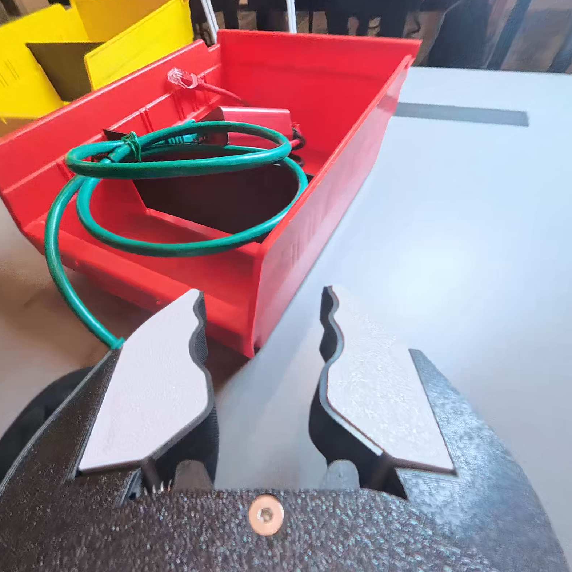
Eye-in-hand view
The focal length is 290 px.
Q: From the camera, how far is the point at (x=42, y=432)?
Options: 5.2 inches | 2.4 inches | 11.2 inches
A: 2.4 inches
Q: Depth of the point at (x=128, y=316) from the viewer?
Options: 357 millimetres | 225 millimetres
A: 225 millimetres
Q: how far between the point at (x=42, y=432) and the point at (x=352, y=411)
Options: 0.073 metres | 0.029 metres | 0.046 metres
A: 0.073 metres
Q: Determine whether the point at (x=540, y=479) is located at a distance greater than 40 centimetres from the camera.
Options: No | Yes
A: No
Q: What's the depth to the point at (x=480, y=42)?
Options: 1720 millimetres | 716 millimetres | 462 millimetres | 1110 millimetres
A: 1720 millimetres
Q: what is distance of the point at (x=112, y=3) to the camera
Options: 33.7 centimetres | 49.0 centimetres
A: 49.0 centimetres
